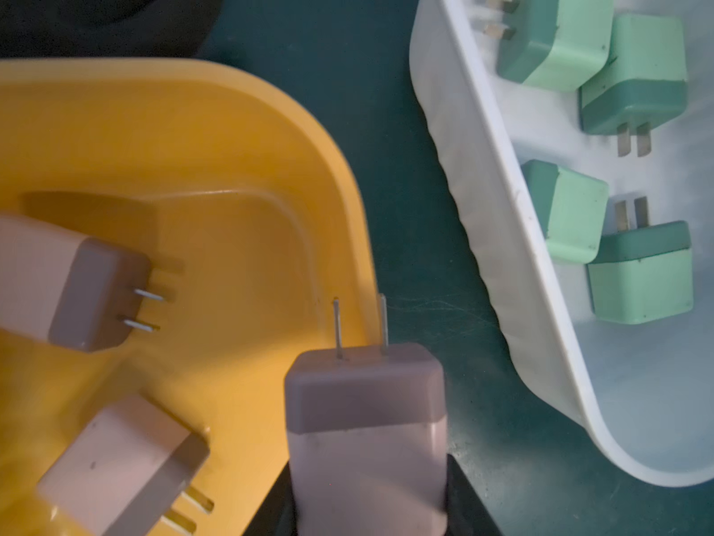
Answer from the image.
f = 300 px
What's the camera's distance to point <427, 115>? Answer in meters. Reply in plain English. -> From where the picture was taken, point <427, 115> is about 0.150 m away.
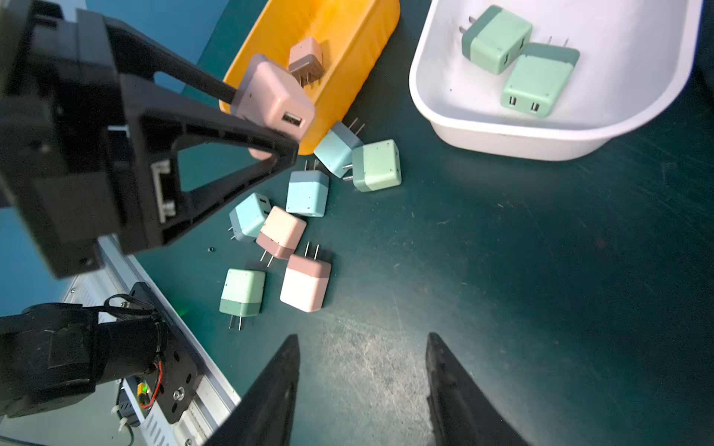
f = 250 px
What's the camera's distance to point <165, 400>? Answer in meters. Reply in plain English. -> From where the picture was taken, point <165, 400> is about 0.307 m away.
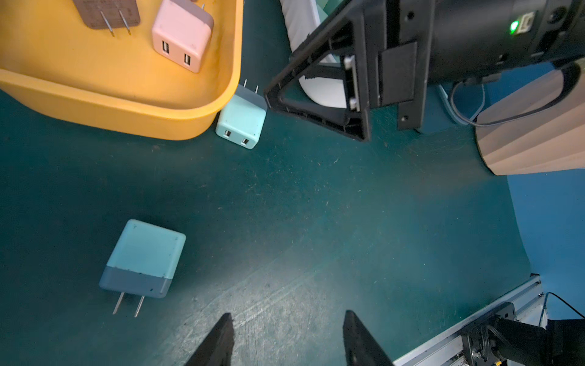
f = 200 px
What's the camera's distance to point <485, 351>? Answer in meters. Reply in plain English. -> From where the picture was taken, point <485, 351> is about 0.337 m away.
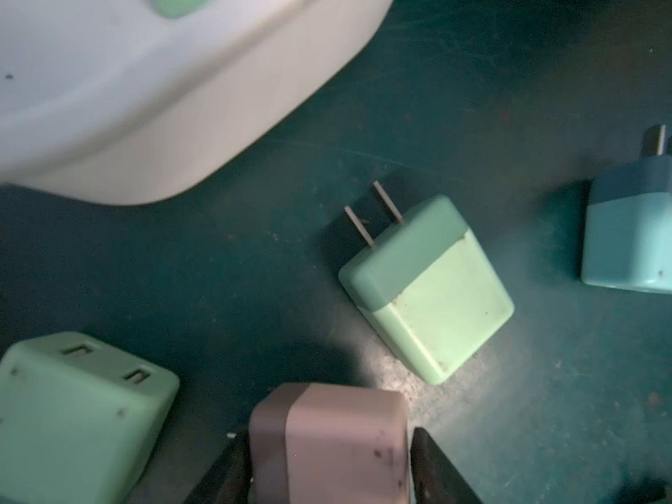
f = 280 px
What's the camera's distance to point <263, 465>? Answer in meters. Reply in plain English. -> From where the picture was taken, point <263, 465> is about 0.075 m away.
